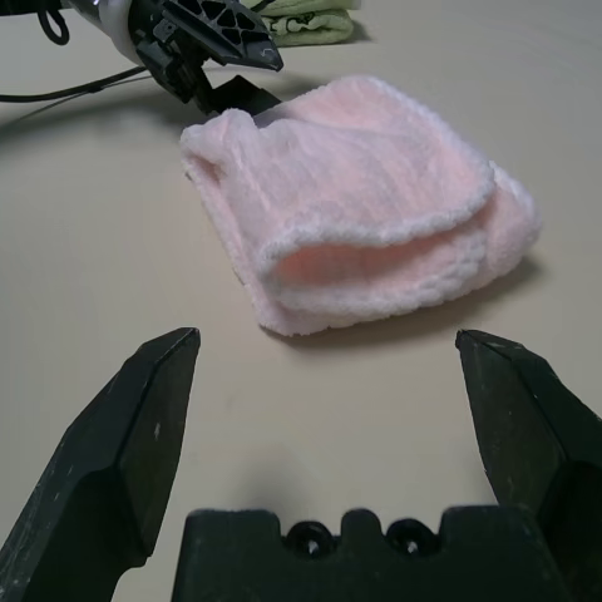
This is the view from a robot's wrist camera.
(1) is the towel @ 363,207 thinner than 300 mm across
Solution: yes
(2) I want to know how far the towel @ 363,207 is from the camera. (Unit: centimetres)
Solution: Around 19.7 cm.
